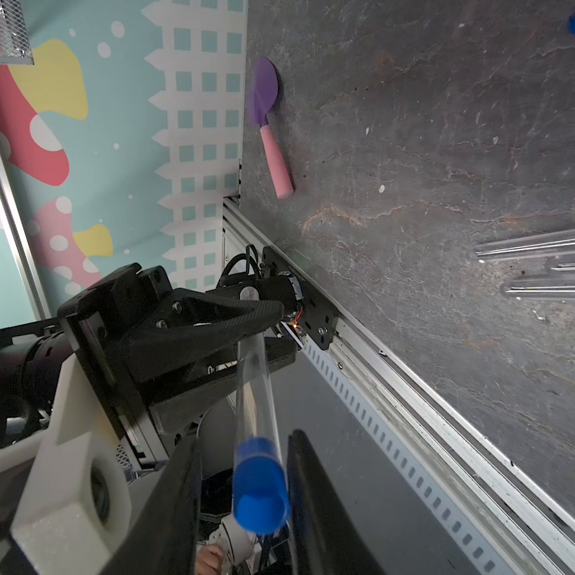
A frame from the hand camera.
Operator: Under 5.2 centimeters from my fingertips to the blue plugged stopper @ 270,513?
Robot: Yes
